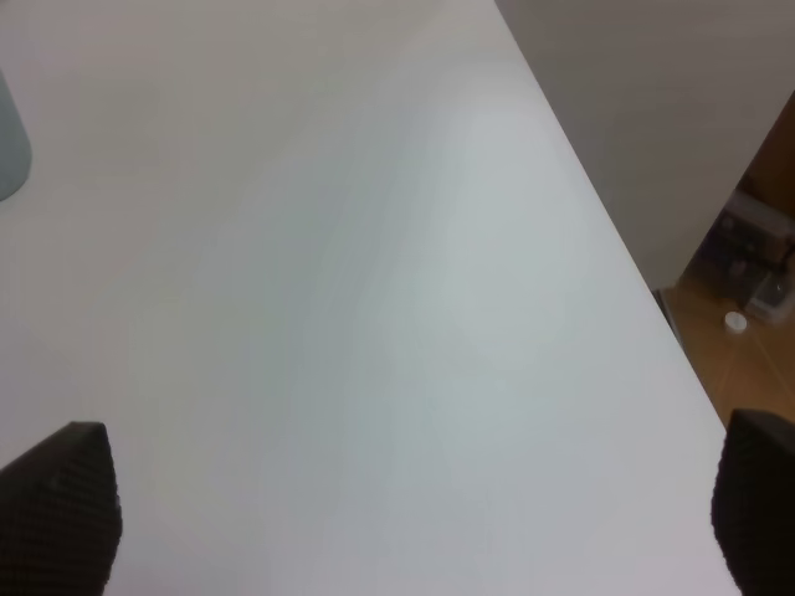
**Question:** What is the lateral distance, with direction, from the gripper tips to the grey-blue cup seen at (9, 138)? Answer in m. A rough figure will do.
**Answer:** 0.22 m left.

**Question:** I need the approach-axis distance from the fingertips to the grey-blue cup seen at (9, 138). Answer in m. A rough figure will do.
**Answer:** 0.35 m.

